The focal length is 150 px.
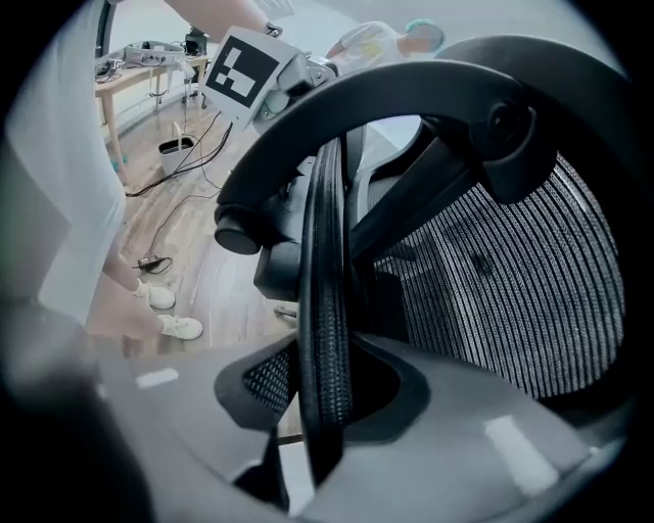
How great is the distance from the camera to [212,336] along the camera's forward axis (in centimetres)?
70.1

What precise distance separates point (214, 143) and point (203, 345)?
1882 mm

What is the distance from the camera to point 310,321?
3.43 inches

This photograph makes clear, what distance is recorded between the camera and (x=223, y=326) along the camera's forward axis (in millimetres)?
759

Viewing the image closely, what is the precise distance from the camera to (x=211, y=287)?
80.2 centimetres

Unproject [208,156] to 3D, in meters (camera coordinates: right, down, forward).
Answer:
(-1.150, -0.980, 1.116)

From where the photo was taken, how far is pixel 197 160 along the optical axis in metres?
1.04

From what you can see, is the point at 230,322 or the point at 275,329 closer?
the point at 230,322

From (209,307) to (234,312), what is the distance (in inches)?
5.86

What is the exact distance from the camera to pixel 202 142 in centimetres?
113.6

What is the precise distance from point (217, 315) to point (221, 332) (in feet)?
0.34

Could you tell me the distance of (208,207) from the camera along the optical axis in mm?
969

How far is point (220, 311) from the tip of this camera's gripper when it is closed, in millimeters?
963

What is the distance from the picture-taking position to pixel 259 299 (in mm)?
940

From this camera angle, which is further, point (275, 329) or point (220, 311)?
point (275, 329)

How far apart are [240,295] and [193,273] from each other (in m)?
0.33

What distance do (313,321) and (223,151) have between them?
193.6 cm

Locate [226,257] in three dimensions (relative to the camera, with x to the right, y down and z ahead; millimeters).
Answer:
(-675, 0, 921)

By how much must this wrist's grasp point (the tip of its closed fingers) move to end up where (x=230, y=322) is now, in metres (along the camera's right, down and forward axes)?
(-0.571, 0.330, 0.685)

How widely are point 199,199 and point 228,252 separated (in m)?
0.52

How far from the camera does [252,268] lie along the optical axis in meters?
1.00

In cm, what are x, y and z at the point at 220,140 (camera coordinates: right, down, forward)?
(-119.8, -131.0, 126.3)
